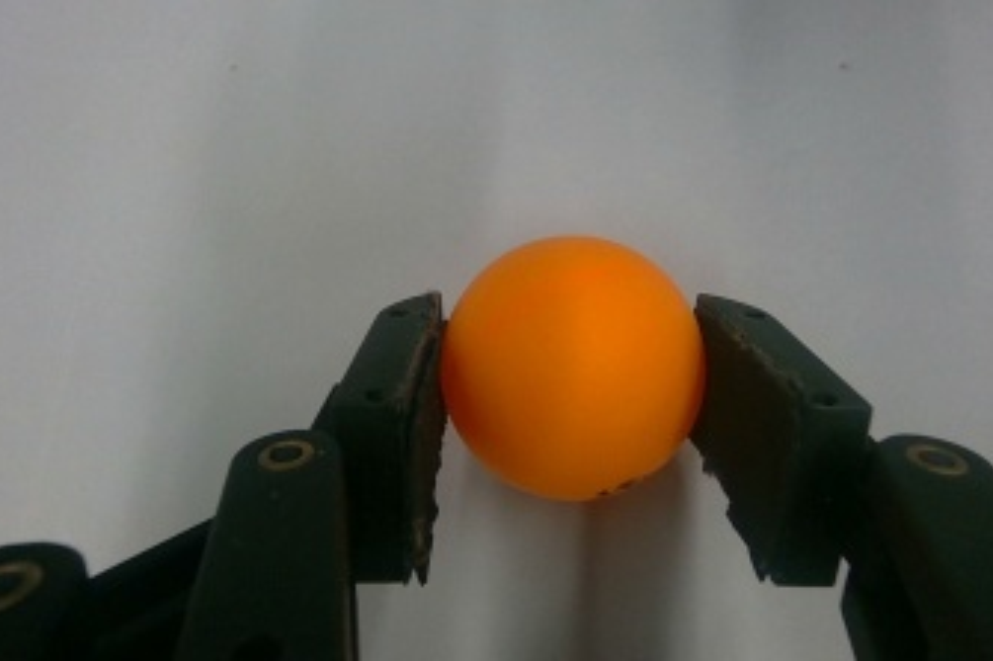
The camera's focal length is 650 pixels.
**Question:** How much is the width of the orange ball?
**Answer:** Roughly 1.3 inches

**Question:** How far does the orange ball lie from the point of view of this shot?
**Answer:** Roughly 2.9 inches

